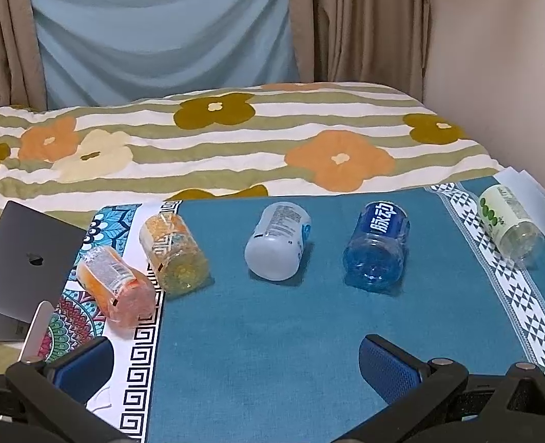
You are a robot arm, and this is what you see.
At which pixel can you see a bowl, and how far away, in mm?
I can't answer that: there isn't a bowl in the photo.
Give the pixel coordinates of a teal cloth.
(258, 331)
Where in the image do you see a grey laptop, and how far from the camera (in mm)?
(26, 271), 588mm
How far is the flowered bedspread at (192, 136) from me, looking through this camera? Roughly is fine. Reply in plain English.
The range from the camera to the flowered bedspread at (192, 136) is 1052mm.
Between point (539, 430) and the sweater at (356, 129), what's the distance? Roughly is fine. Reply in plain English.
I can't tell, because I don't see any sweater.
